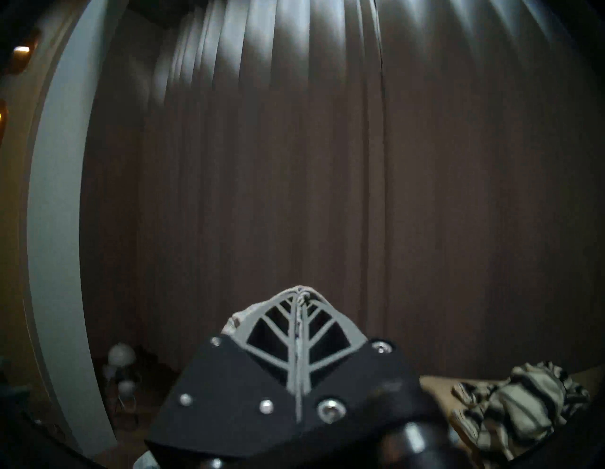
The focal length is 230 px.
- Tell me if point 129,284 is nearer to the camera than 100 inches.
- Yes
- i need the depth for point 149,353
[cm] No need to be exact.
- 164 centimetres
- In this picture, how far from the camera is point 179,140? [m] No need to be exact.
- 1.50 metres
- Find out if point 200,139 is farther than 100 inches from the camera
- No
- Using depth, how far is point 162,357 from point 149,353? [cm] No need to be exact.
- 20 centimetres
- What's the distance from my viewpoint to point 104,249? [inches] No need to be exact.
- 58 inches
